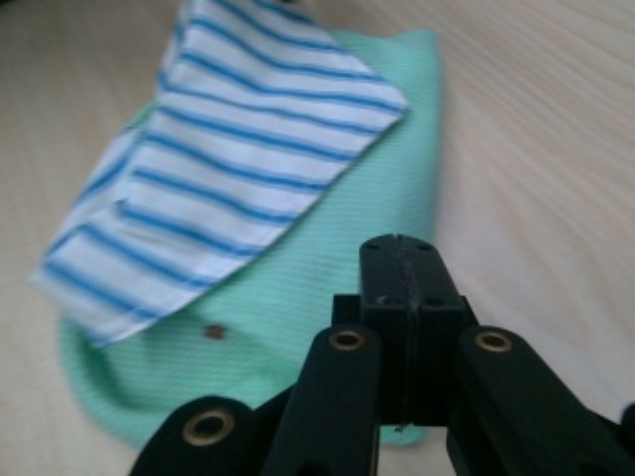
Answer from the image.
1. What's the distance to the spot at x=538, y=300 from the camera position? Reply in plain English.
The spot at x=538, y=300 lies at roughly 140 millimetres from the camera.
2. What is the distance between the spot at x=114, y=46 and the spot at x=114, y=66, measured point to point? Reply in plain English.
The actual distance between the spot at x=114, y=46 and the spot at x=114, y=66 is close to 17 millimetres.
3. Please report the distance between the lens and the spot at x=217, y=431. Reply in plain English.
The camera's distance to the spot at x=217, y=431 comes out to 54 millimetres.
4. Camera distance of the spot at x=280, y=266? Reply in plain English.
The spot at x=280, y=266 is at a depth of 152 millimetres.
